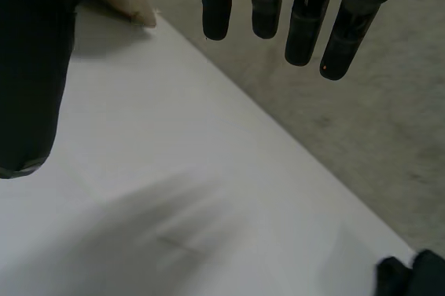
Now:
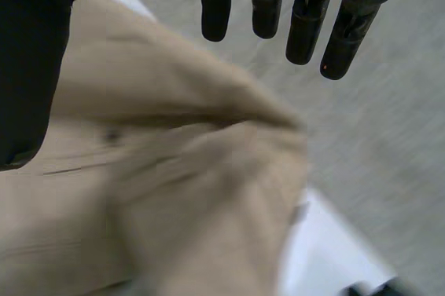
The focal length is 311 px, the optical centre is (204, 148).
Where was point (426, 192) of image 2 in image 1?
out of view
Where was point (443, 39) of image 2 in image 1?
out of view
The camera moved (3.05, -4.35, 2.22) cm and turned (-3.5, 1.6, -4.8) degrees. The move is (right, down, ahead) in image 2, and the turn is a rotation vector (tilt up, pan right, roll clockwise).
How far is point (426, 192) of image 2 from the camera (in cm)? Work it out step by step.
Match in image 1: out of view, so can't triangulate
Depth by eye ≈ 55.8 cm
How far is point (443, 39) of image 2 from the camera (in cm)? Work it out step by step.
Match in image 1: out of view, so can't triangulate
Depth by eye ≈ 51.7 cm
